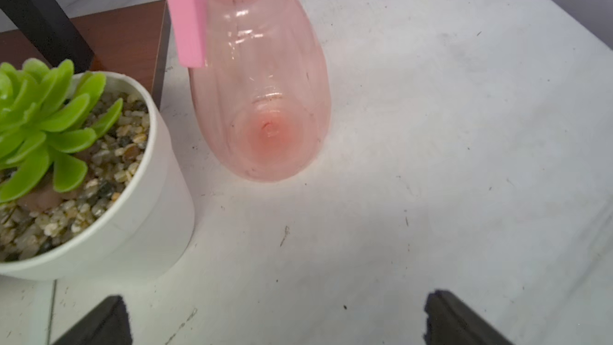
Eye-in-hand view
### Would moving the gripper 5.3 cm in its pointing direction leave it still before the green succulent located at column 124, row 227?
No

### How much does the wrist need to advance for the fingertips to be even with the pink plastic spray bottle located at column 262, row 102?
Approximately 0.086 m.

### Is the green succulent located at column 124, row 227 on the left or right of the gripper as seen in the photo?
It's left for the green succulent located at column 124, row 227.

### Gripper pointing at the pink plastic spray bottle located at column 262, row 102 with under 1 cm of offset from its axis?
No

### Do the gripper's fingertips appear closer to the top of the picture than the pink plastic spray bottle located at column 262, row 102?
No.

